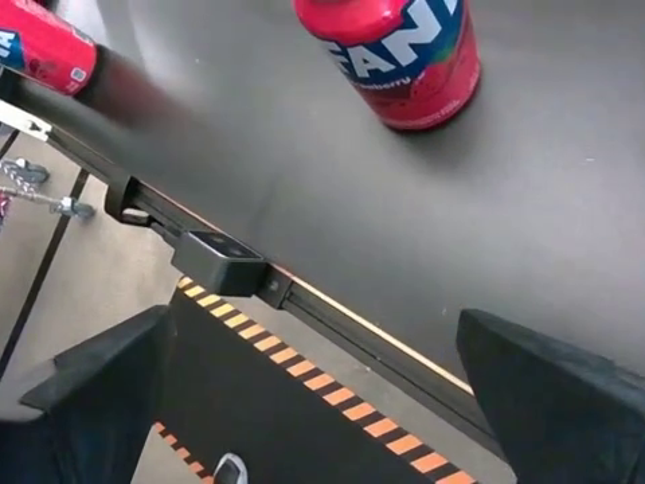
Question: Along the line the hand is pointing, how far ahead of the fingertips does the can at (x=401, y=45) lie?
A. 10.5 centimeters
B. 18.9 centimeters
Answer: A.

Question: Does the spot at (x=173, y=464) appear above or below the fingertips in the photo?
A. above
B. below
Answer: B.

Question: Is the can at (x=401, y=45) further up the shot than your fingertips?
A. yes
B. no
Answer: A.

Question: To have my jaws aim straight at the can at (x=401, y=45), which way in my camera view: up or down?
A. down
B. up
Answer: B.

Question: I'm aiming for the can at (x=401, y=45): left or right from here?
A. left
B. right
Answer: B.

